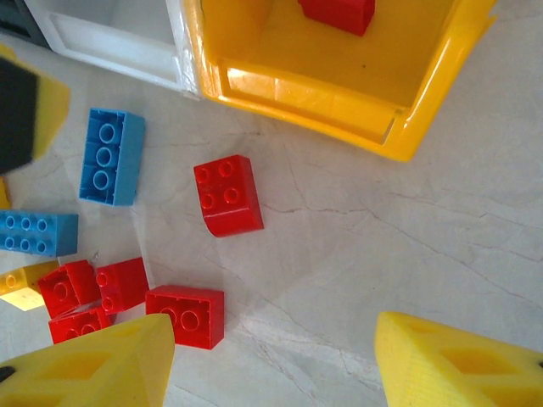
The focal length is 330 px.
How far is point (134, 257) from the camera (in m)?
0.24
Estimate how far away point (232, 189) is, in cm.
19.6
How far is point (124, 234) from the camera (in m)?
0.25
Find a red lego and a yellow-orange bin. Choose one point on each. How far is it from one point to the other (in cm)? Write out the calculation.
Red lego: pixel (225, 181), depth ≈ 20.0 cm
Yellow-orange bin: pixel (422, 37), depth ≈ 18.3 cm
Offset across the image ≈ 13.6 cm
Depth offset = 20.0 - 18.3 = 1.7 cm
Straight-line distance = sqrt(offset across the image^2 + depth offset^2) = sqrt(13.6^2 + 1.7^2) = 13.7 cm
